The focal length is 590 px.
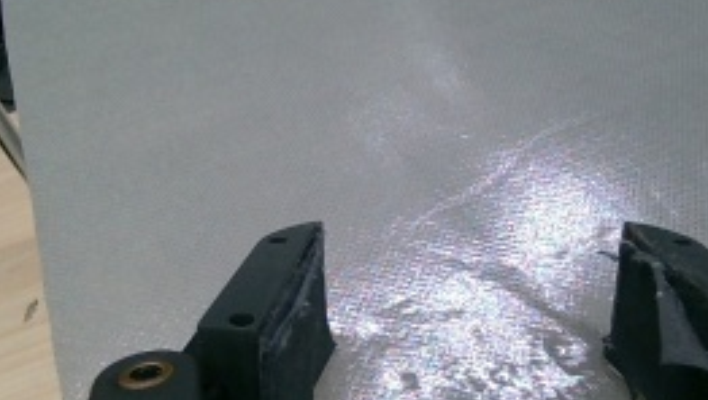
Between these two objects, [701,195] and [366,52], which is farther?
[366,52]

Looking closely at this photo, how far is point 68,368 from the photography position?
0.10 m

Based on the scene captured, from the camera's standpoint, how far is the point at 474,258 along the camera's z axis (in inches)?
5.02

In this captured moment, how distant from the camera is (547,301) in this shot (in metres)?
0.12

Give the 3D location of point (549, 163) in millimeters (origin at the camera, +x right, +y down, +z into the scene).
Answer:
(54, -10, 156)

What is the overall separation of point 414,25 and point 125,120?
0.313 ft

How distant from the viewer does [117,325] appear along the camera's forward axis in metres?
0.11

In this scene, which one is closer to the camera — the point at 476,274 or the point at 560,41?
the point at 476,274

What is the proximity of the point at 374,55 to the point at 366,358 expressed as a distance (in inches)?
4.47

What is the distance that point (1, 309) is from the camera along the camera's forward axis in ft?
1.18

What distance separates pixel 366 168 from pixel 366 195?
0.041 ft

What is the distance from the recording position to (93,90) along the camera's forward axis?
0.593 ft

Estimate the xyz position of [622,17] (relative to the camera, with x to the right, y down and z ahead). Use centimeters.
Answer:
(9.3, -6.3, 19.8)

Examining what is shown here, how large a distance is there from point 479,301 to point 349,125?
0.07 m

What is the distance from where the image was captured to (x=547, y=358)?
10.4cm

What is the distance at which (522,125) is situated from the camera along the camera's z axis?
16.7cm

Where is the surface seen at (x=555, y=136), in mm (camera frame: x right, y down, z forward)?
(57, -18, 163)

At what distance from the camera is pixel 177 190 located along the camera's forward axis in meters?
0.14

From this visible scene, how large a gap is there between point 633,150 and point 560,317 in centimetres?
6.9

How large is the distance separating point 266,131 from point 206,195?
0.108 ft
